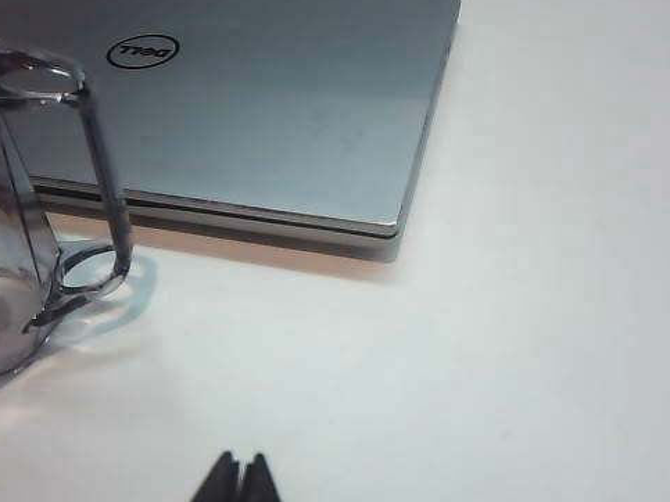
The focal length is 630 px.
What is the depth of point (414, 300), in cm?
23.1
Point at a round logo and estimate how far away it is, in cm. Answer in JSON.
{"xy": [142, 52], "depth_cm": 34.9}
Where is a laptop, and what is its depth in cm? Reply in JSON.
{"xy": [267, 96], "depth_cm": 30.6}
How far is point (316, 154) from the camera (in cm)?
26.9
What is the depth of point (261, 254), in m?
0.255
